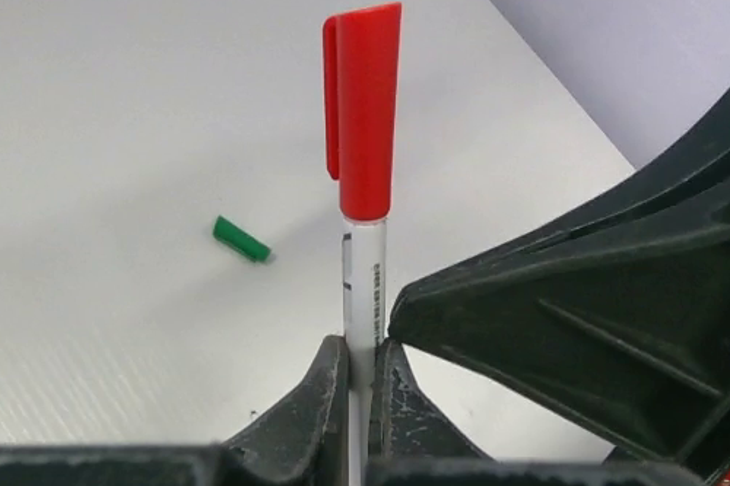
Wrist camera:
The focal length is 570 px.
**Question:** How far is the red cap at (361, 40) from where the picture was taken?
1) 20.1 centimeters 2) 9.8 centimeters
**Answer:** 2

